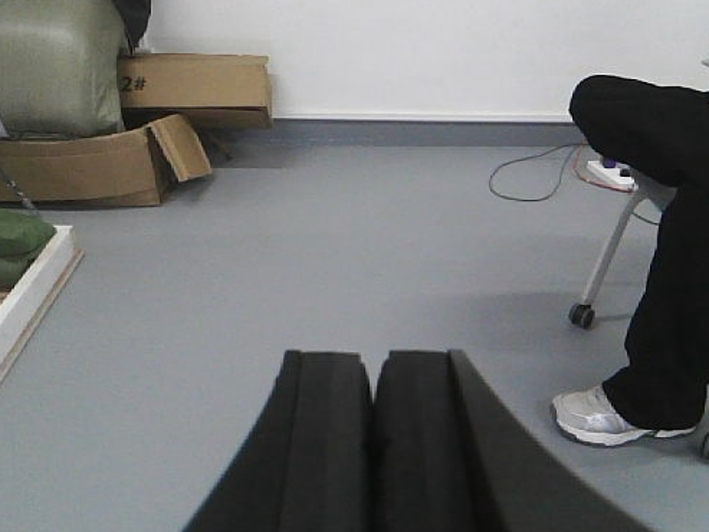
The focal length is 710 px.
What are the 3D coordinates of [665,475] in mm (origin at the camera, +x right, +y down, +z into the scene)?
(559, 376, 1311)

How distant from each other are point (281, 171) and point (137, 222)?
555 mm

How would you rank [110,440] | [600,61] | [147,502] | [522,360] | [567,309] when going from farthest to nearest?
[600,61]
[567,309]
[522,360]
[110,440]
[147,502]

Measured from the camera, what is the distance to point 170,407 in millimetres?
1452

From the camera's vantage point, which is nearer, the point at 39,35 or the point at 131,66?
the point at 39,35

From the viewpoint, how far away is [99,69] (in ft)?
6.838

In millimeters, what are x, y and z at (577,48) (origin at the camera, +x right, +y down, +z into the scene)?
(802, -784, 2509)

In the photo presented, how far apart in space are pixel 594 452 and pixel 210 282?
39.51 inches

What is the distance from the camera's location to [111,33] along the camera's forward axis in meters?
2.173

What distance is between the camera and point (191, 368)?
5.112 ft

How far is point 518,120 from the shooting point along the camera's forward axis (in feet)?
8.709

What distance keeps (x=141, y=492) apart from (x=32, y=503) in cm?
17.6

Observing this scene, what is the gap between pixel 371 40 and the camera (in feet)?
8.210

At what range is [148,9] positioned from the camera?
2.318 m

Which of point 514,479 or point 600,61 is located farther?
point 600,61

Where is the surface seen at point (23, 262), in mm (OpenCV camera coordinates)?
(-796, -11, 1756)

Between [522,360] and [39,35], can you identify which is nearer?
[522,360]

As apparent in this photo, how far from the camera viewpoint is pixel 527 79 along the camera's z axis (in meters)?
2.581

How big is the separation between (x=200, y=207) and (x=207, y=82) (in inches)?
16.65

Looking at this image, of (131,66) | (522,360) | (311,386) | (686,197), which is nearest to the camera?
(311,386)

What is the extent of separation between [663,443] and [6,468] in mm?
1205

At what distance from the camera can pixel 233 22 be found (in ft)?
8.105

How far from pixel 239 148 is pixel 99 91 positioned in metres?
0.667
